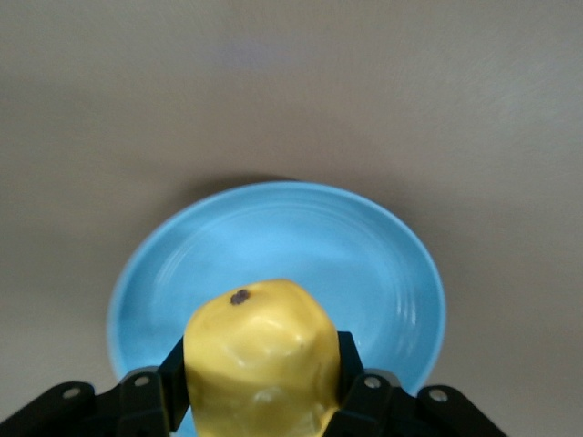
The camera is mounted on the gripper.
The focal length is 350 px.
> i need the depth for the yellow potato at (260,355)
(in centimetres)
12.2
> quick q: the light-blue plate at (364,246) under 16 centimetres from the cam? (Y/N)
N.
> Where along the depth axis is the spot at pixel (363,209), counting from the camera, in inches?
8.0
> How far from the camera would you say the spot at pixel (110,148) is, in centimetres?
19.1
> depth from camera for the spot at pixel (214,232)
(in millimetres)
204
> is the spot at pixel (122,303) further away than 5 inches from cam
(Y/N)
Y.
